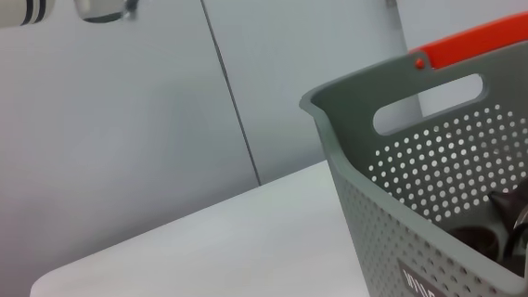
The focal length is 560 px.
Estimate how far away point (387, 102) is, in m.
0.497
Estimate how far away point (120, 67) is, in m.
0.796
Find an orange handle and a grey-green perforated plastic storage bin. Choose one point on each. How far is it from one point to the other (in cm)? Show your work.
Orange handle: pixel (517, 28), depth ~ 50.7 cm
Grey-green perforated plastic storage bin: pixel (416, 181), depth ~ 52.1 cm
Gap in the image plane ~ 16.4 cm
Depth gap = 52.1 - 50.7 = 1.4 cm
Distance = sqrt(gap in the image plane**2 + depth gap**2) = sqrt(16.4**2 + 1.4**2) = 16.5 cm
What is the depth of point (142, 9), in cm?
79.0
